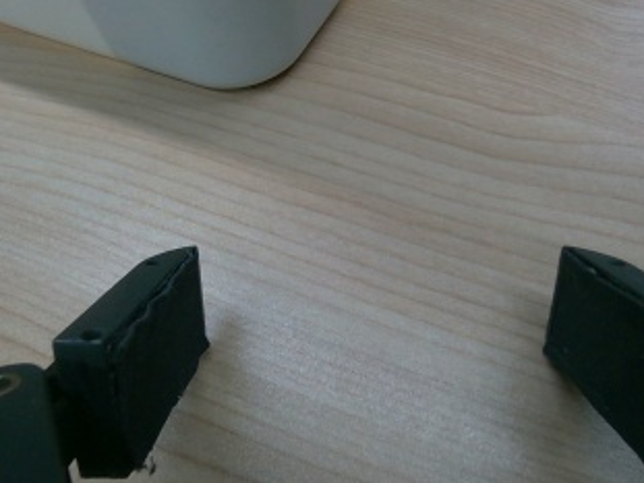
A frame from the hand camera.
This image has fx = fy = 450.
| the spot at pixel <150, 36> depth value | 0.130 metres |
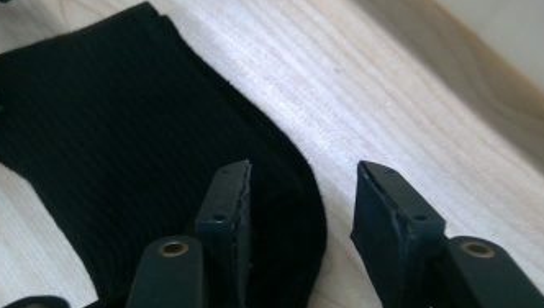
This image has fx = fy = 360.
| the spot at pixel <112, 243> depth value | 0.117 metres |
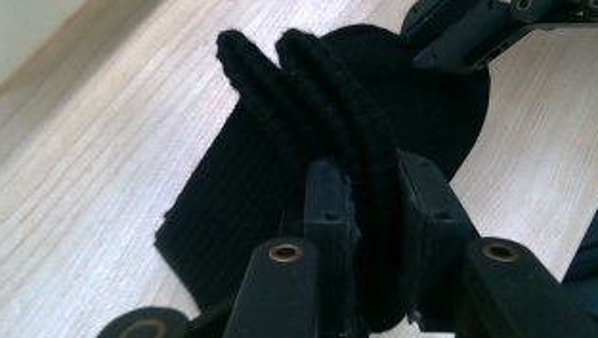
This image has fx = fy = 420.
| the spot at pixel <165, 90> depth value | 0.176 metres |
